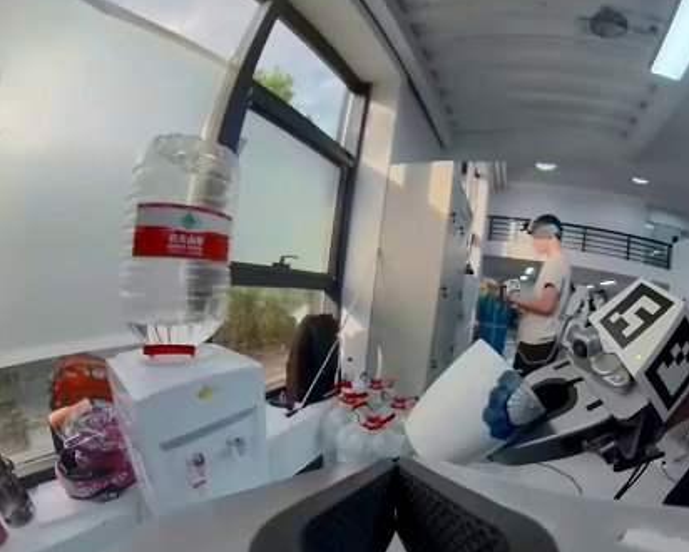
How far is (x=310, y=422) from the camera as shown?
1.16 meters

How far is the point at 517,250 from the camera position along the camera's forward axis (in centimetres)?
600.0

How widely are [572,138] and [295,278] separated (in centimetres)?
309.1

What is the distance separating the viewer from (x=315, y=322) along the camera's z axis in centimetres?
138.4

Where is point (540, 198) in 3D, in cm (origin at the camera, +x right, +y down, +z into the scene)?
(507.6, -234.5, 553.8)

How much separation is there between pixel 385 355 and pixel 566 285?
46.81 inches

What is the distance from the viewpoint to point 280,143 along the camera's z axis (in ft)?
4.34

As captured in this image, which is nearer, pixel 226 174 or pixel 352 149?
pixel 226 174

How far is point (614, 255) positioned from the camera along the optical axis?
4.32 m

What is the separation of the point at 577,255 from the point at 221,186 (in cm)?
761.9

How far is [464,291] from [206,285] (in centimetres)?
202.4

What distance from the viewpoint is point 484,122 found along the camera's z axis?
2.36 m

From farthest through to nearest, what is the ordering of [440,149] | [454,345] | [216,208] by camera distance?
1. [440,149]
2. [454,345]
3. [216,208]

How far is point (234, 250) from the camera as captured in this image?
1.19 m

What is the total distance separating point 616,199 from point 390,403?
7.68m

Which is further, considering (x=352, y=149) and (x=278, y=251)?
(x=352, y=149)

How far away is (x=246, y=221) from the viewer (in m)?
1.23

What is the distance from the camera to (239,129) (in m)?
1.07

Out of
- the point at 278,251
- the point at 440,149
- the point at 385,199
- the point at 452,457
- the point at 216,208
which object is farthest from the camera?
the point at 440,149

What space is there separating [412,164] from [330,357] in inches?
50.44

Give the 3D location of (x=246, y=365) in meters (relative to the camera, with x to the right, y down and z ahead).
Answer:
(-0.236, 0.201, 0.570)

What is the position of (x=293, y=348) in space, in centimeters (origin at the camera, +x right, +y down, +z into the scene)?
(-28.8, 39.0, 136.2)

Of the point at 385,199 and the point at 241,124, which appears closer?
the point at 241,124
